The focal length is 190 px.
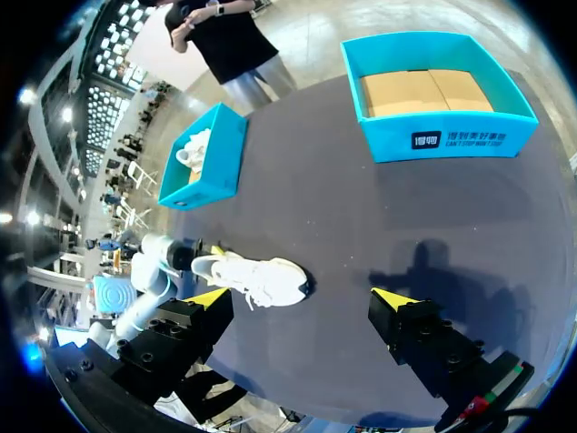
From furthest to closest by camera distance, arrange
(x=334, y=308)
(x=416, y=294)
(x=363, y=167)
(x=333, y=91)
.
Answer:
(x=333, y=91), (x=363, y=167), (x=334, y=308), (x=416, y=294)

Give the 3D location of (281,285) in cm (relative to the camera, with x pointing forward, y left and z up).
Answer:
(36.3, 1.6, -13.6)

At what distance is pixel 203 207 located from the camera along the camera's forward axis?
679mm

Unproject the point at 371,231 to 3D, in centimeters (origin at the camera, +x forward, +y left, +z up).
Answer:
(34.3, -15.8, -2.8)

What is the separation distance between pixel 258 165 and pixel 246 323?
45.7 centimetres

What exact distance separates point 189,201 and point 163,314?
0.66 meters

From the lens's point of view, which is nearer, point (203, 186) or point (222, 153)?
point (203, 186)

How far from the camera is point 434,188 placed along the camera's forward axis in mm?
284

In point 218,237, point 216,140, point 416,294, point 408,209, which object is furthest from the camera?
point 218,237

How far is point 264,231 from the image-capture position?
1.593 feet

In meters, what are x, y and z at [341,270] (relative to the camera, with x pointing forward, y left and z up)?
(0.360, -0.104, -0.108)

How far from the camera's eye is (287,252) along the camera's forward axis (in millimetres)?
437

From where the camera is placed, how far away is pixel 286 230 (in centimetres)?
45.0

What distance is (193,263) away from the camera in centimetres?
43.1

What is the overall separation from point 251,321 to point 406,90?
733 mm

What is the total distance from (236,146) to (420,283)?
63.1 cm

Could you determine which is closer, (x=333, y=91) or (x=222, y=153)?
(x=333, y=91)

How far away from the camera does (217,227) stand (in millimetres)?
602

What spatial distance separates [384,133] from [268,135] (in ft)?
1.27

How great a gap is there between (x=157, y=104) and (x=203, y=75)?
2613 mm

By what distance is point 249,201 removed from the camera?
1.771ft

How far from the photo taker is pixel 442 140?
232 mm

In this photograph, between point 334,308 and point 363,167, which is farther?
point 363,167
